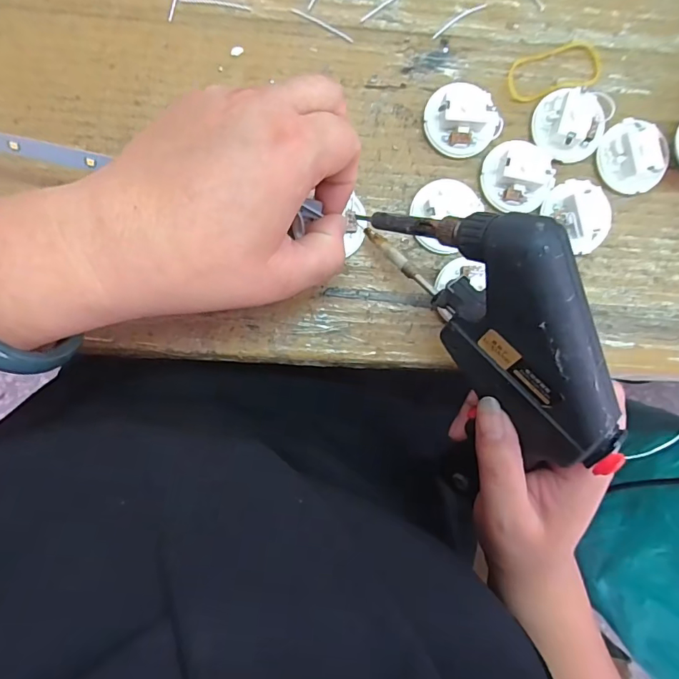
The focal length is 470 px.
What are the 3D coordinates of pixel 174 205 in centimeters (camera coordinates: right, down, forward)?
(-5.6, -4.5, 15.7)

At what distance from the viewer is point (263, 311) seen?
0.820ft

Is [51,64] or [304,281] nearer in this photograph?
[304,281]

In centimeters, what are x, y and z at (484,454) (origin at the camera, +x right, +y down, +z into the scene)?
(6.8, 5.4, 21.8)

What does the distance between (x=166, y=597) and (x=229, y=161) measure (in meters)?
0.136

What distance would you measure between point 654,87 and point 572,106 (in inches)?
2.32

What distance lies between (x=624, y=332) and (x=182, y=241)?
237mm

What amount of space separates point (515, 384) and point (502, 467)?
0.042 metres

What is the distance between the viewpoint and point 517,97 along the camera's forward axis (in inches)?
10.01

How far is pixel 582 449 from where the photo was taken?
0.192m

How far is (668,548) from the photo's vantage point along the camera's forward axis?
1.824 feet

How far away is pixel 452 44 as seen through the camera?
25.3 centimetres

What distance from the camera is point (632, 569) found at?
1.931 ft

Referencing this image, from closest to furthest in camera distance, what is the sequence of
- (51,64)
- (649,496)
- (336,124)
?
(336,124), (51,64), (649,496)

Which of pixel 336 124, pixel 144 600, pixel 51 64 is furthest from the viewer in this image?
pixel 51 64

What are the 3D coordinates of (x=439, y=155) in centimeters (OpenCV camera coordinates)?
(5.4, -10.0, 25.4)

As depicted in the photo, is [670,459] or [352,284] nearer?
[352,284]

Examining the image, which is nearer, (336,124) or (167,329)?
(336,124)

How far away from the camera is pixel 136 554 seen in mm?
133

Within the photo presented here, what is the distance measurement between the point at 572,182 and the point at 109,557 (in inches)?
10.47

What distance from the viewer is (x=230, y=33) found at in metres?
0.247

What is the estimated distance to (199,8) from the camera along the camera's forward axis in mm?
247

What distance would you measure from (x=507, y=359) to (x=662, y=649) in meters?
0.584
